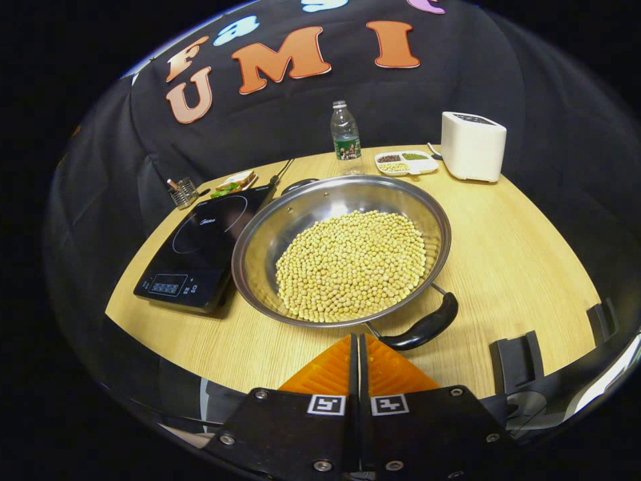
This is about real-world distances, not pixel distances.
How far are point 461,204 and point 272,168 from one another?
661 mm

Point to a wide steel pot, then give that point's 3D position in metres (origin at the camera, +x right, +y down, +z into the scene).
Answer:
[424,210], at (0.137, -0.046, 0.258)

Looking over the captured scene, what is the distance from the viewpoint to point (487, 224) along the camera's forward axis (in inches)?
11.00

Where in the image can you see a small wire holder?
[180,193]

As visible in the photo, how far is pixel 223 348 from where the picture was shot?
0.749 ft

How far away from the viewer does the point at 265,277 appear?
276 mm

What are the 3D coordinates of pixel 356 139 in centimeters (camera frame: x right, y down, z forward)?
(7.4, -26.8, 44.5)

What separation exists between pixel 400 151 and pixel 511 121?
1.826ft

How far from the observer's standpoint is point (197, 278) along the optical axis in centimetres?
28.8

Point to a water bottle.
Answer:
[344, 133]

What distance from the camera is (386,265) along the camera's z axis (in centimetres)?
25.3

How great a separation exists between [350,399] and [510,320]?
0.716ft

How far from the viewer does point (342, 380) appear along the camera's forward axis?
0.275 feet

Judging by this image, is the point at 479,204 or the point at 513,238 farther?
the point at 479,204

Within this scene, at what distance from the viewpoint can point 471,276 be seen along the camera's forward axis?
219mm

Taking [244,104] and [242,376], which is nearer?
[242,376]

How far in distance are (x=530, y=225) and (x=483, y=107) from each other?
2.219ft

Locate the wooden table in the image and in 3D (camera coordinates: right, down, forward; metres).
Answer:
[515, 254], at (0.281, 0.022, 0.214)

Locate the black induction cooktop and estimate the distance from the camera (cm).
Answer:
(197, 244), 36.4 cm

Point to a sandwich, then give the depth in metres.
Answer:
[232,183], 0.607 metres

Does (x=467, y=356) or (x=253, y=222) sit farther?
(x=253, y=222)

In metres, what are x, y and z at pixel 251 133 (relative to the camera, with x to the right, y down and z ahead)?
(-0.316, -0.510, 0.776)

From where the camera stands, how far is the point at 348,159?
47.3 cm
